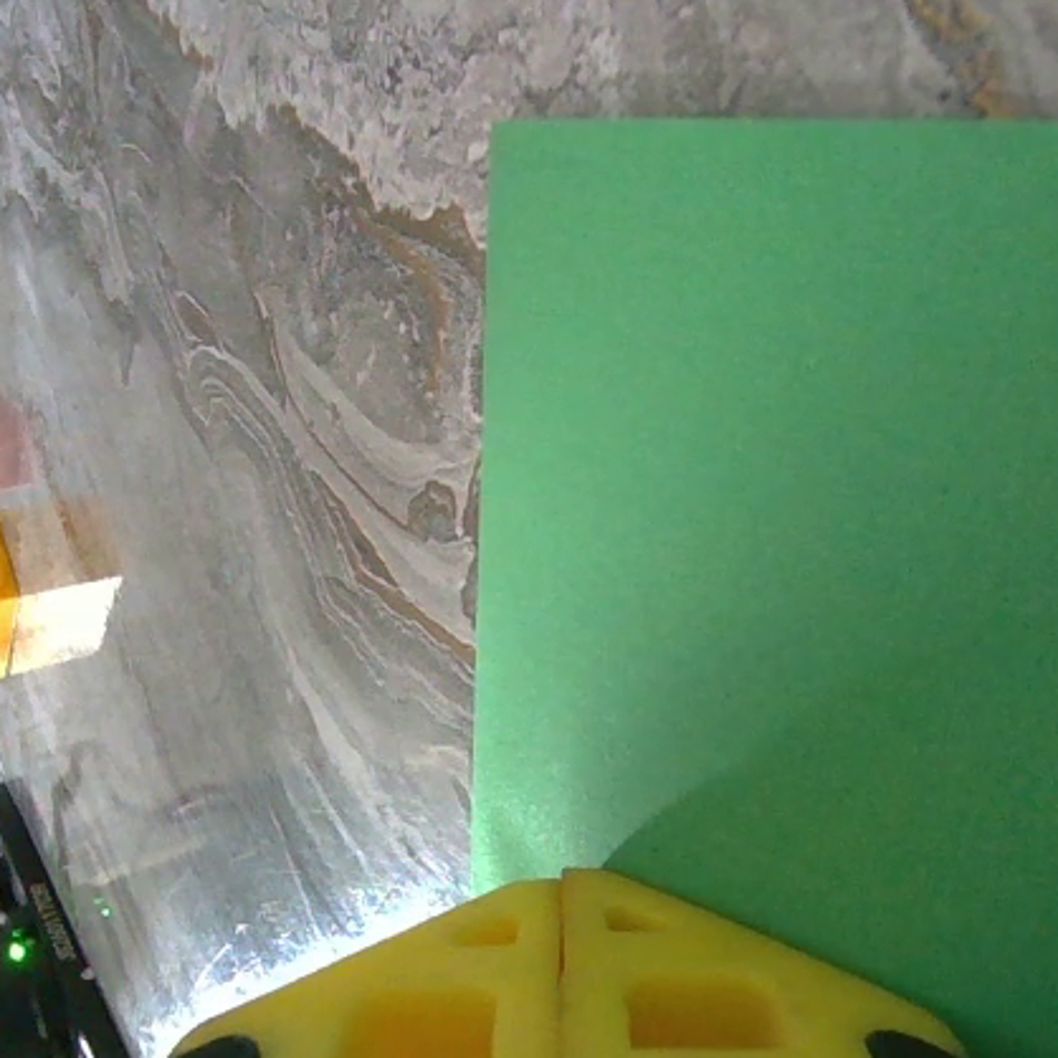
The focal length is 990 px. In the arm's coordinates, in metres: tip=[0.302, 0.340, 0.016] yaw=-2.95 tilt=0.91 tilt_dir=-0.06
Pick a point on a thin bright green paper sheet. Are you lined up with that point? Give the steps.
Thin bright green paper sheet: pixel (917, 634)
Going straight down, the gripper lands at: (595, 911)
Gap right in the picture ~ 0.033 m
Gap up in the picture ~ 0.036 m
Picture right, in the arm's axes = (cos(yaw), sin(yaw)) = (cos(-2.95), sin(-2.95)) = (-0.982, -0.190)
Picture up, in the arm's axes = (-sin(yaw), cos(yaw)) = (0.190, -0.982)
Move = gap right * picture right + gap up * picture up = 0.033 * (-0.982, -0.190) + 0.036 * (0.190, -0.982) = (-0.026, -0.042) m
Target = tip + move = (0.302, 0.340) + (-0.026, -0.042) = (0.276, 0.298) m
Distance to move = sqrt((-0.026)**2 + (-0.042)**2) = 0.049 m
Lined up (within 0.02 m)? 0.049 >= 0.02, so no
